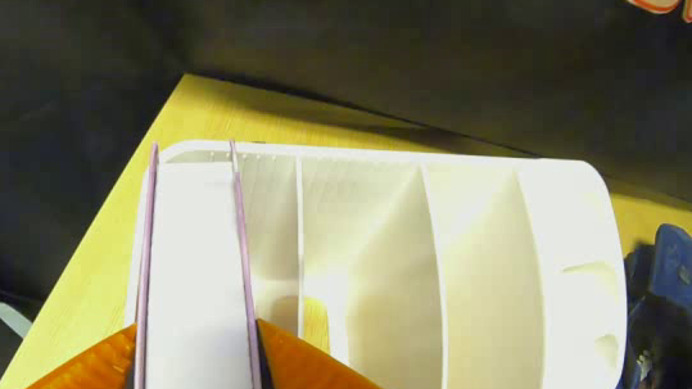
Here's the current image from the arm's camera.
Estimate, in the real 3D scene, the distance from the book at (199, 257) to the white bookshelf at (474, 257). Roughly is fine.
26cm.

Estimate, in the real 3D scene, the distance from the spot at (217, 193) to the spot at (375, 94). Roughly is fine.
33cm.

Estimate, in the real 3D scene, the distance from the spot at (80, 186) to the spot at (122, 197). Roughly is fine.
13cm.

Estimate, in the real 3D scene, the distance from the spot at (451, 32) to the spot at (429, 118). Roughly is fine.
15cm.

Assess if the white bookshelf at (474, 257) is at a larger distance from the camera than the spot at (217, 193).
Yes.

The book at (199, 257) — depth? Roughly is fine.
14cm.

